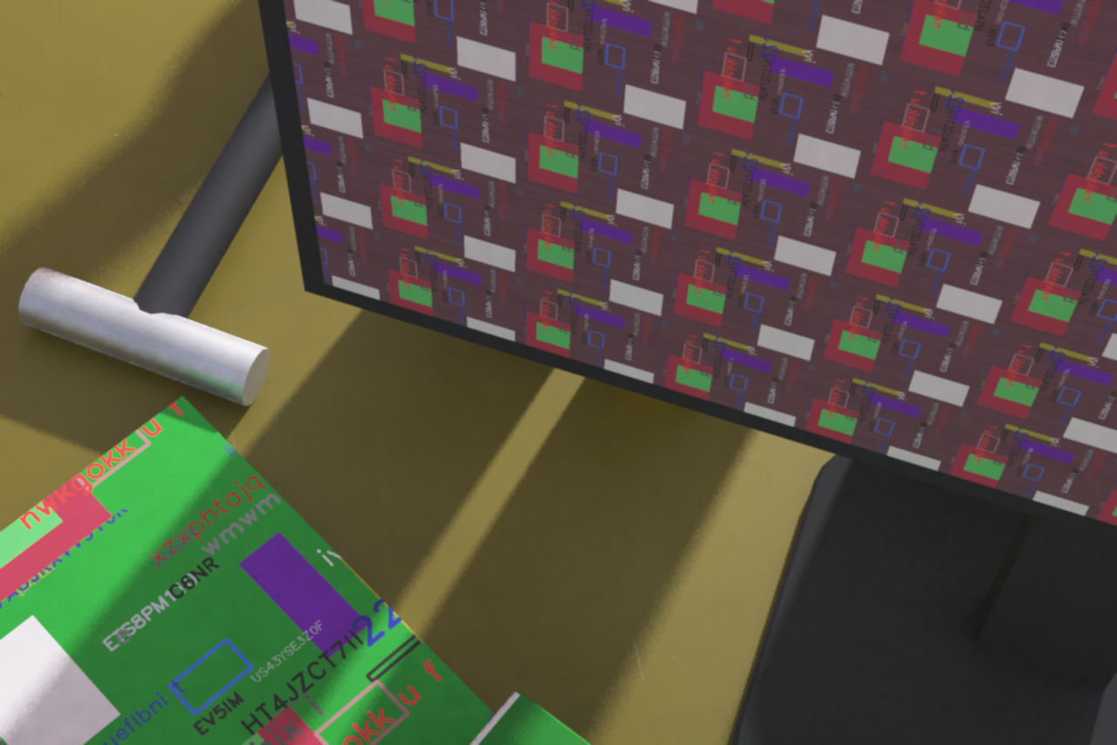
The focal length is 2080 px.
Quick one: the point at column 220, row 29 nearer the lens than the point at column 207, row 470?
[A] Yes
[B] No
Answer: [B]
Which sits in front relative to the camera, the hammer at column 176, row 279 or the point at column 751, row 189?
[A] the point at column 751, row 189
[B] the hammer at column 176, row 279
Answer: [A]
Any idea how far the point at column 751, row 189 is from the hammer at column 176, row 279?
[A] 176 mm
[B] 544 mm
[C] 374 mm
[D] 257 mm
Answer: [C]
